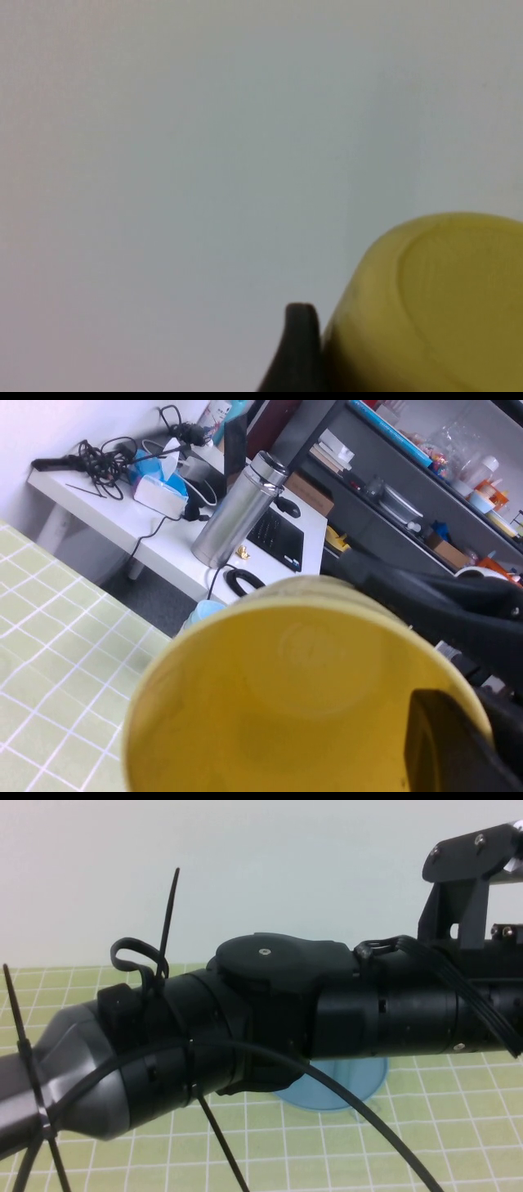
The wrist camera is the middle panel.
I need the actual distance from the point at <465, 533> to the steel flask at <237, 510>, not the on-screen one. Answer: 198.5 cm
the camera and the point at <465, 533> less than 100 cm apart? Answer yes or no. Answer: no
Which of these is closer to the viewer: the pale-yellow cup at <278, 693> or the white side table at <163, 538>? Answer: the pale-yellow cup
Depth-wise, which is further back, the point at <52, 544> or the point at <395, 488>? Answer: the point at <395, 488>
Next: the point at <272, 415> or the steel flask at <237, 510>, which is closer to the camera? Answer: the steel flask at <237, 510>
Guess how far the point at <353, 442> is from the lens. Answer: 243.7 cm
